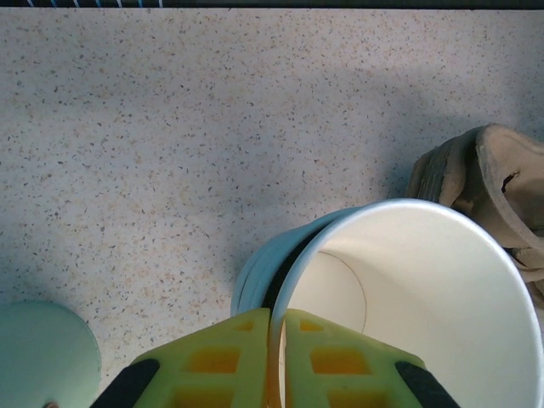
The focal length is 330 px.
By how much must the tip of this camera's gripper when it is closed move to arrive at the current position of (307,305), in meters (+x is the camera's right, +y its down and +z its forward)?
(0.016, 0.016, 0.069)

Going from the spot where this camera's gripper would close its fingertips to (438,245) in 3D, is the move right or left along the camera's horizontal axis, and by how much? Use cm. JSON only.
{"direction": "right", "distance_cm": 5.5}

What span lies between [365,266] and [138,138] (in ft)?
0.735

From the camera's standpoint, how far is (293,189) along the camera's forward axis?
303 mm

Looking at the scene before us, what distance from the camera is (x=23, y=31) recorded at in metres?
0.285

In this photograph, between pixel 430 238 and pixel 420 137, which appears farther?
pixel 420 137

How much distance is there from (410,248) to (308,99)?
0.235 m

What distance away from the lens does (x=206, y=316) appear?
0.268m

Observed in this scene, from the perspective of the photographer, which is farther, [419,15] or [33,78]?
[419,15]

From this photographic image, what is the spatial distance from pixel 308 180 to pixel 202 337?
246 mm

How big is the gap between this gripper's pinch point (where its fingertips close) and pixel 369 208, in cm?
4.2

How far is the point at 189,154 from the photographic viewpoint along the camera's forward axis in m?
0.292

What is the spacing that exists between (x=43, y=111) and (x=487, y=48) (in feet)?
1.535

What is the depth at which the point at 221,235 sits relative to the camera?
28.3cm

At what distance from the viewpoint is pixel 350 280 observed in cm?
16.6

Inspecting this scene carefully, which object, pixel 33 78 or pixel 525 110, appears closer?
pixel 33 78

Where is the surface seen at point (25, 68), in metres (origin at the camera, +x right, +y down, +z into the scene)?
(-0.210, -0.115, 0.279)

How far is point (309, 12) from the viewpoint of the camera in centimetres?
34.4

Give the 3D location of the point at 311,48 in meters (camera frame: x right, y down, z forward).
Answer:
(0.040, -0.158, 0.336)

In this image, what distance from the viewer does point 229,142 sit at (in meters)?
0.301

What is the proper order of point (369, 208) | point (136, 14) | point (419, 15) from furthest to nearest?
point (419, 15) → point (136, 14) → point (369, 208)

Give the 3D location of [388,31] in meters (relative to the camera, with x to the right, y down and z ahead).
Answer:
(0.128, -0.189, 0.359)

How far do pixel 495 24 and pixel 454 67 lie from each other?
3.59 inches

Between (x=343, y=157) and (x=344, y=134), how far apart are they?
2.4 centimetres

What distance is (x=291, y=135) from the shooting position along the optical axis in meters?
0.313

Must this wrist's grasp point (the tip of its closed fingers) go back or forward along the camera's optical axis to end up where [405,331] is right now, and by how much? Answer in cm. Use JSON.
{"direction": "forward", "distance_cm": 4.6}

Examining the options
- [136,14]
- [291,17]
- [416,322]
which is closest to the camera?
[416,322]
